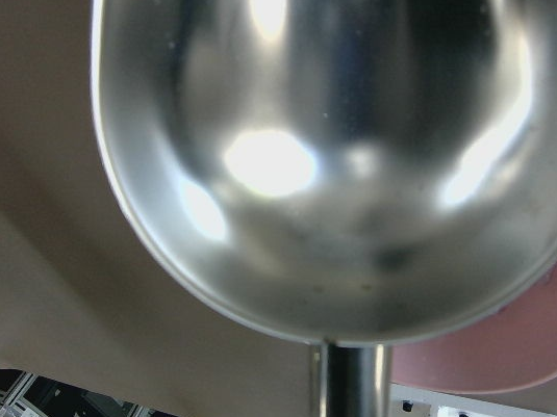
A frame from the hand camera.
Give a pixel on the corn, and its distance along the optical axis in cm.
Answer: I don't see the corn anywhere in the frame.
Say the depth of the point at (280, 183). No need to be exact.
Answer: I'd say 11 cm.
